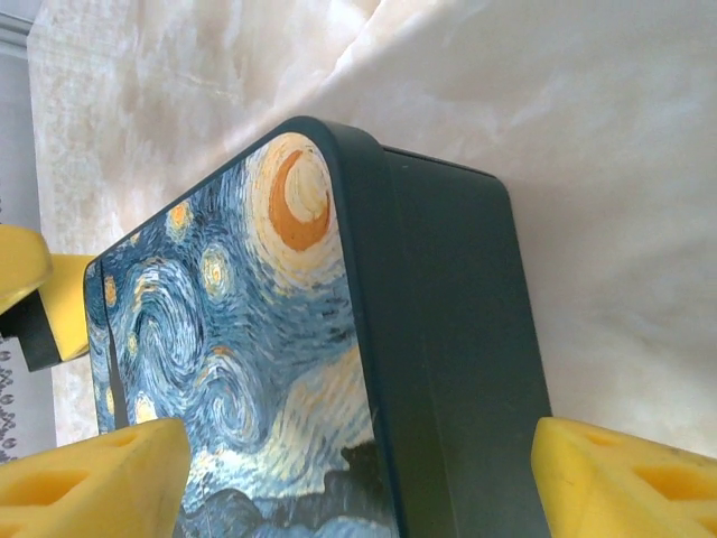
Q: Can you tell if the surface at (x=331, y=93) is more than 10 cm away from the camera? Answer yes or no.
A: Yes.
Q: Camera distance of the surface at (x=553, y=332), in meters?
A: 0.129 m.
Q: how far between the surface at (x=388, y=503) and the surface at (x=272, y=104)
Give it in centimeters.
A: 19.5 cm.
